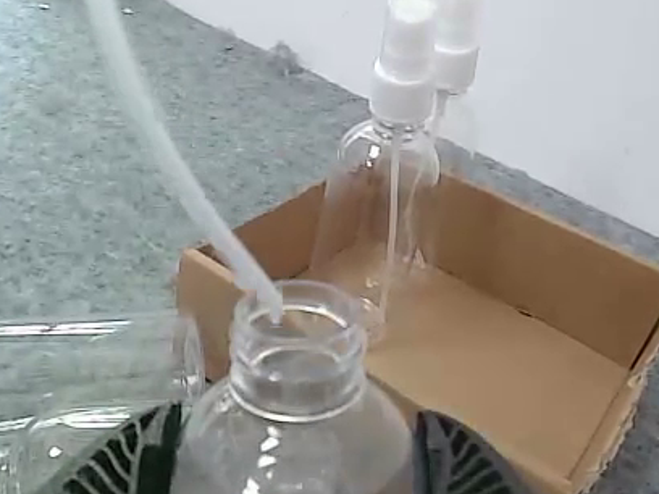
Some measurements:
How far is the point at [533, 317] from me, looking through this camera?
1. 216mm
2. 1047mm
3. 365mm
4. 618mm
3.
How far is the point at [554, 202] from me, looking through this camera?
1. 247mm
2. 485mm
2.
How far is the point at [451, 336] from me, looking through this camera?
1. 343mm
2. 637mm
1.
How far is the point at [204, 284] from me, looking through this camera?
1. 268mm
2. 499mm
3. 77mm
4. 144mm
1.
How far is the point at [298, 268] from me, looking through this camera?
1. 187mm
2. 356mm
2.
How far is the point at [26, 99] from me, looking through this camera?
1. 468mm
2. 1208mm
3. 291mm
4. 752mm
1.
